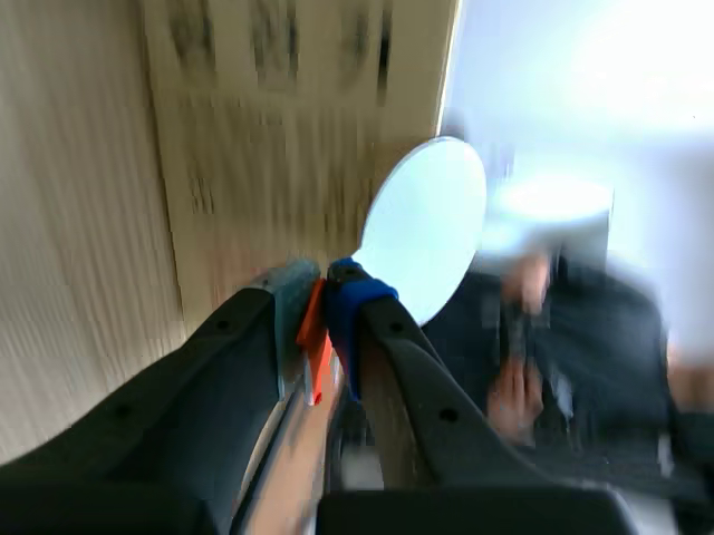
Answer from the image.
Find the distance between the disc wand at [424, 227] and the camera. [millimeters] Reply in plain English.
146 mm, roughly.
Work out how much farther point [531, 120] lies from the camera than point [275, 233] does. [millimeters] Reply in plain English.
About 2192 mm.
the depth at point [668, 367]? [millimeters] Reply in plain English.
Roughly 1004 mm.
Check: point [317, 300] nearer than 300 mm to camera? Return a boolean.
true
